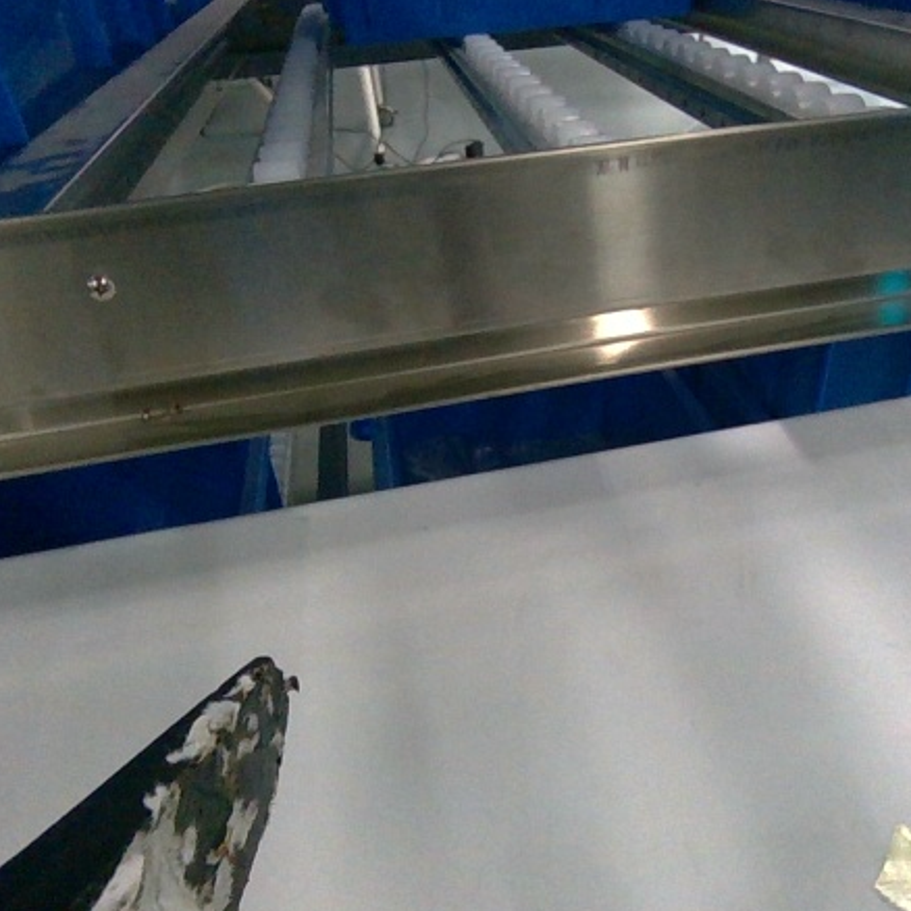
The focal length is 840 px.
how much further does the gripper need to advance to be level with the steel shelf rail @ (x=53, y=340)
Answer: 21.3 centimeters
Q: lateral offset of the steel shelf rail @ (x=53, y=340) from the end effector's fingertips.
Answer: 19.4 centimeters left
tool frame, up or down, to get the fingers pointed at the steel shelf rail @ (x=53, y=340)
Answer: down
